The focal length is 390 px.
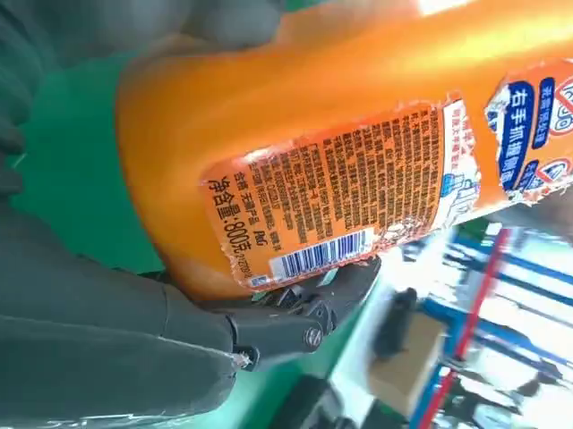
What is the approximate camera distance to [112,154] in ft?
0.730

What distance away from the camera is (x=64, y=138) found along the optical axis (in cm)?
19.6

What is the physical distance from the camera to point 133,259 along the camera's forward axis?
26.1 centimetres

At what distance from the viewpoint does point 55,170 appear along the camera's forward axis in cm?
19.7

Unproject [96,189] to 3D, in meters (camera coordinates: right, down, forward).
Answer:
(-0.108, -0.014, 0.220)

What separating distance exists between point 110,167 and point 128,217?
0.120ft

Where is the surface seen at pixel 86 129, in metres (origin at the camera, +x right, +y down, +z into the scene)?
(-0.106, -0.045, 0.204)

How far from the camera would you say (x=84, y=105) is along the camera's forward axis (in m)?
0.199

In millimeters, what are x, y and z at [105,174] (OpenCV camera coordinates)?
(-104, -23, 223)

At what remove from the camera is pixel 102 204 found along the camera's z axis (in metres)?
0.227

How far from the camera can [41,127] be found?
184mm

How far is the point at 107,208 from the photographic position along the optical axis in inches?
9.09

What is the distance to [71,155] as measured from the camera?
202mm

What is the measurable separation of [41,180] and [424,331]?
924mm

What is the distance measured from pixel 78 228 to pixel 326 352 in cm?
50.6
